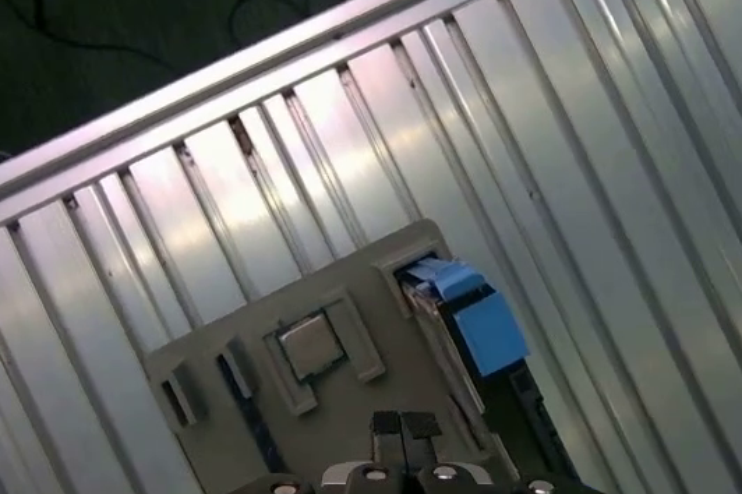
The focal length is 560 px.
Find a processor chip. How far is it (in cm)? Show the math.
Location: (308, 346)
Edge pixels: (298, 321), (323, 370)
Size in the image = sqrt((323 - 298)**2 + (370 - 321)**2) = 55 px
Real size ~ 3.4 cm
Depth = focal length * real size / size in the image = 560 * 3.4 / 55 = 34.6 cm
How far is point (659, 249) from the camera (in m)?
0.372
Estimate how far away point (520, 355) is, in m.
0.207
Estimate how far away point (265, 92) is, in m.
0.365
